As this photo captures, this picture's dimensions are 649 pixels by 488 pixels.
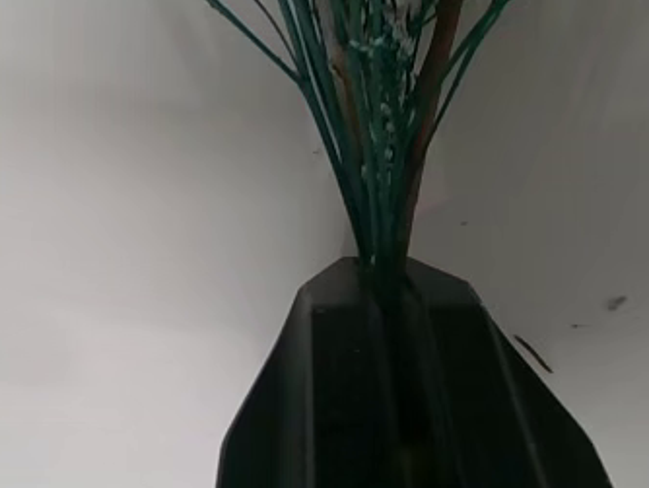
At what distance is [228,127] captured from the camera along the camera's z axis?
10.8cm

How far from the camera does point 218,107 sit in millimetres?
107

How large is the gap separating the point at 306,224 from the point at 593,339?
1.82 inches

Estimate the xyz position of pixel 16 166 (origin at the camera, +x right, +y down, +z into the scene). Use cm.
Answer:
(-4.5, -1.1, 11.0)

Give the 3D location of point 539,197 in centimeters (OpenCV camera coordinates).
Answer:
(3.1, -0.7, 11.1)

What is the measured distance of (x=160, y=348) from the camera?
4.56 inches

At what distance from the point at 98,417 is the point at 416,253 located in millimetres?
55

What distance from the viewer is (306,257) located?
0.367 ft

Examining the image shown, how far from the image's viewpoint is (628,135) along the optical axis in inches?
4.36

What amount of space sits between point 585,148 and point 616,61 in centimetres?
1.3

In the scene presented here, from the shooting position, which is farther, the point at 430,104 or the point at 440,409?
the point at 430,104

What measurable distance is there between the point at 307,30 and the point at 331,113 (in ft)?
0.035

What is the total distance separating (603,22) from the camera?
0.106 meters

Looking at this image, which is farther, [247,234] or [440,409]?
[247,234]

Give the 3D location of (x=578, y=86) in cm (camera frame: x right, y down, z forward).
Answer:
(3.5, -2.2, 10.8)

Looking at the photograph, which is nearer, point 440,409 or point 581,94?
point 440,409

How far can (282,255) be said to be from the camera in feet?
0.367

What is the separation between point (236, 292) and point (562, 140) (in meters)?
0.052

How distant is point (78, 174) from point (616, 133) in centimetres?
7.8

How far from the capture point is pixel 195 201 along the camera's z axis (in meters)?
0.111

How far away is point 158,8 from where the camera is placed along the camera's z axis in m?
0.104
